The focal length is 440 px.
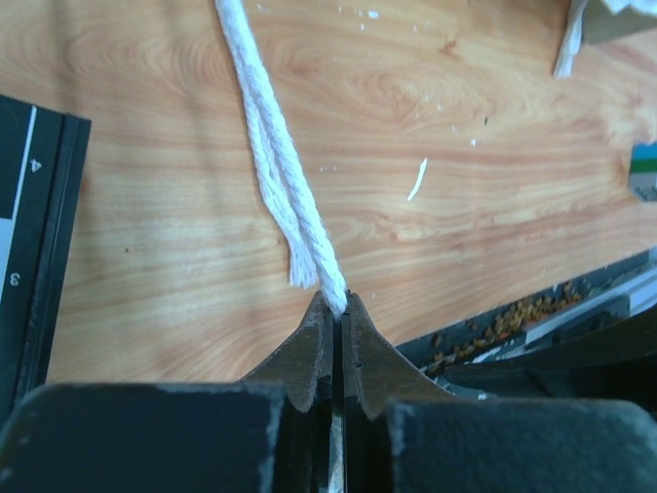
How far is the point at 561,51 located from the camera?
1.363 ft

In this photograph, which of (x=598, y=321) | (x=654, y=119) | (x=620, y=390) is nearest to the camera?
(x=620, y=390)

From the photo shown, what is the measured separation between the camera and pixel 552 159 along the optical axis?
1.388ft

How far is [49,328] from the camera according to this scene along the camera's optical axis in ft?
0.467

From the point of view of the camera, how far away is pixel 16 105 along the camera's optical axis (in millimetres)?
134

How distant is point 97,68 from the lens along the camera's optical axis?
18.0cm

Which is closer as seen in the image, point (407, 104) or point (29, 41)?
point (29, 41)

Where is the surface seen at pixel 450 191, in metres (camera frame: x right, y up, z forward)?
(0.090, 0.040, 0.326)

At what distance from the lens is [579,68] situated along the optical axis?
0.448m

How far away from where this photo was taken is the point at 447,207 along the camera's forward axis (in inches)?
12.77

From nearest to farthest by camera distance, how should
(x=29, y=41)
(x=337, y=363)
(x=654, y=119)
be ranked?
(x=337, y=363), (x=29, y=41), (x=654, y=119)

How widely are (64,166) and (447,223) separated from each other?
0.251 metres

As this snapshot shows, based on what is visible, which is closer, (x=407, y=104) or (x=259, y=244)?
(x=259, y=244)

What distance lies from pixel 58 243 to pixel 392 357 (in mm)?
114

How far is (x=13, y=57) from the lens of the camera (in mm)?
164

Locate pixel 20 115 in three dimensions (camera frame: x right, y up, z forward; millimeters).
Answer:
(-92, 39, 135)

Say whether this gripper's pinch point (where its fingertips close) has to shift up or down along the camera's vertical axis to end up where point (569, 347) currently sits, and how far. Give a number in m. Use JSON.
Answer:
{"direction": "down", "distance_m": 0.031}

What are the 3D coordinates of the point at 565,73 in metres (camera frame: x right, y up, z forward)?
(0.223, 0.163, 0.409)

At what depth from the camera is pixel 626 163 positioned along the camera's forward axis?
1.796 feet

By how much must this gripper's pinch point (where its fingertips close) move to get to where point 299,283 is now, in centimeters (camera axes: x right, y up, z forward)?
(-1.9, -0.2, 9.6)

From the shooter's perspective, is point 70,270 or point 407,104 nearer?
point 70,270

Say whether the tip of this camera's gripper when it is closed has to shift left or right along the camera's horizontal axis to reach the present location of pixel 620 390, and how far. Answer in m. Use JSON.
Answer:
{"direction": "right", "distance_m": 0.135}

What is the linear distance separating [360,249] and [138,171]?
0.441 ft

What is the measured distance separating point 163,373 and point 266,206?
0.306 ft

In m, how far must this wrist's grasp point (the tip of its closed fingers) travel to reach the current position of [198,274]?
0.089

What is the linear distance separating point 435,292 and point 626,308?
1.233 feet

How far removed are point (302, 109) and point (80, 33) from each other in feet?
0.349
